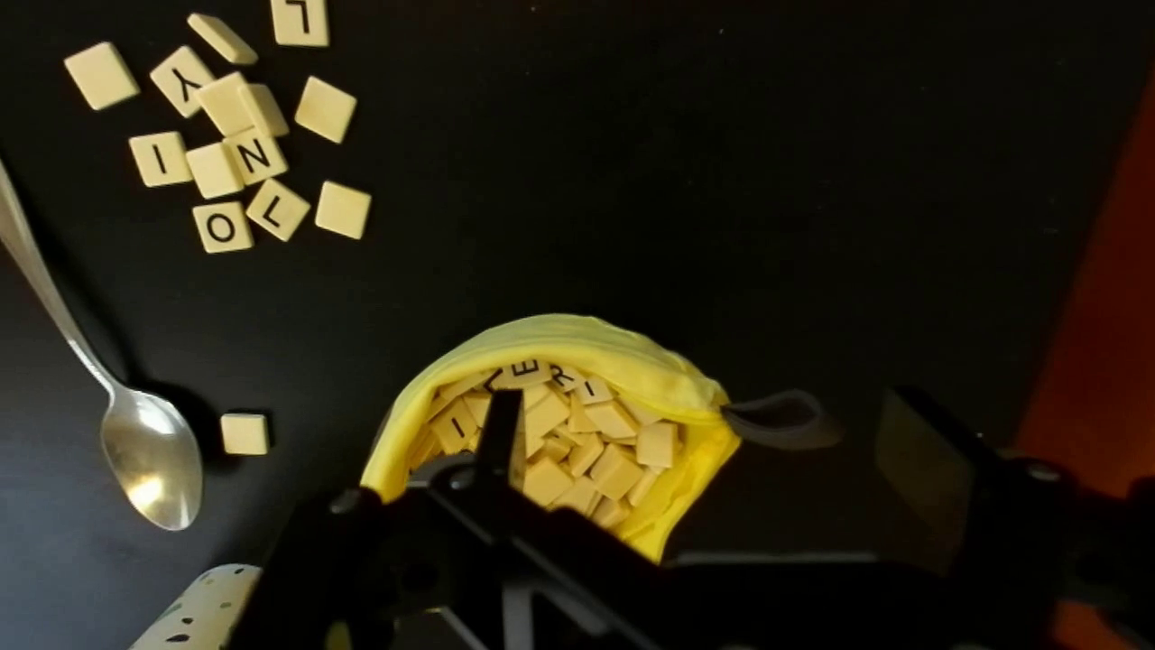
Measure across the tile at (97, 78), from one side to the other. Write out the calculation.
Actual size ≈ 2.0 cm
Edge pixels: (80, 89), (124, 63)
Apparent size = √((124 − 80)² + (89 − 63)²) = 51 px
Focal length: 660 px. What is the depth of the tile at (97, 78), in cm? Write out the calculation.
Distance from the camera = focal length × actual size ÷ apparent size = 660 × 2.0 ÷ 51 = 25.9 cm
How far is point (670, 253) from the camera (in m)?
0.279
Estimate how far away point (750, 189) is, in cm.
27.1
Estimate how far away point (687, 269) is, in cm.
28.2
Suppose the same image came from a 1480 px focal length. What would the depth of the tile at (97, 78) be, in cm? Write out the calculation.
Distance from the camera = focal length × actual size ÷ apparent size = 1480 × 2.0 ÷ 51 = 58.0 cm
